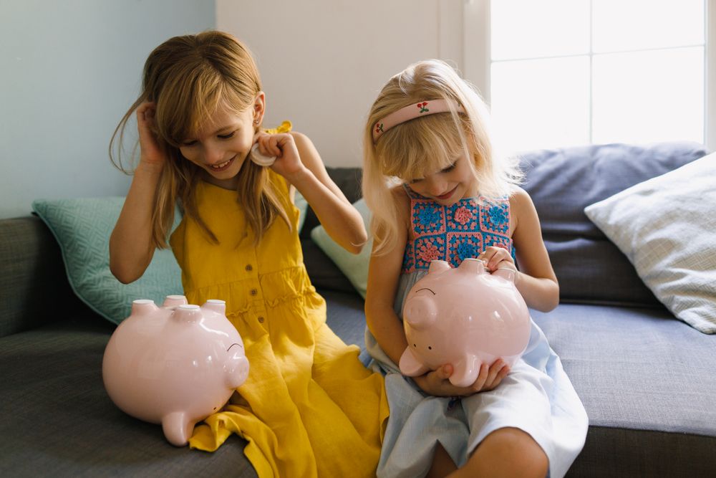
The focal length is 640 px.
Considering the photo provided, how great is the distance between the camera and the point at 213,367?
96 cm

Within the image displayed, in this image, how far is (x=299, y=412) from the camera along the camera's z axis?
108 centimetres

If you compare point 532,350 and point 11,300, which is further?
point 11,300

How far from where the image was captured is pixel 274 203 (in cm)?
132

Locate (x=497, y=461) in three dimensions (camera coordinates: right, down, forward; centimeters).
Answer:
(19, 31, 88)

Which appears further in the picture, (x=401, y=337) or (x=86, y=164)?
(x=86, y=164)

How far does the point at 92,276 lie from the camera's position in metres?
1.60

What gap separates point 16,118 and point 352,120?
121cm

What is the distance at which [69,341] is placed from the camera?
145cm

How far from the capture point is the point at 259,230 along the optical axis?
1.29 meters

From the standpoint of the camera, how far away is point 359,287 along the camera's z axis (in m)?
1.91

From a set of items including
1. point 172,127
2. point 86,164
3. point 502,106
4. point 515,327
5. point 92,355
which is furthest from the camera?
point 502,106

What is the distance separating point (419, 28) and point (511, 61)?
0.37 metres

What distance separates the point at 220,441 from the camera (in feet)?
3.15

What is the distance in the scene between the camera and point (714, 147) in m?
2.13

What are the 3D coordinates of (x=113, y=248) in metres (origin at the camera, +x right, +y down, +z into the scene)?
(-0.48, 0.02, 1.25)

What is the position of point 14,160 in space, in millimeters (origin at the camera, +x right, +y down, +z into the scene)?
(-942, -216, 1748)

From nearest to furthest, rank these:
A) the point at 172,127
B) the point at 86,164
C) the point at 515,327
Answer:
the point at 515,327 → the point at 172,127 → the point at 86,164

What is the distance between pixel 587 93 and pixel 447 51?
533 mm

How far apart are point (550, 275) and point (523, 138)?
122 cm

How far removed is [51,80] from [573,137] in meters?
1.77

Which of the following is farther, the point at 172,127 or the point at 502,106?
the point at 502,106

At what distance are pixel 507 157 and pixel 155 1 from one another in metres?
1.64
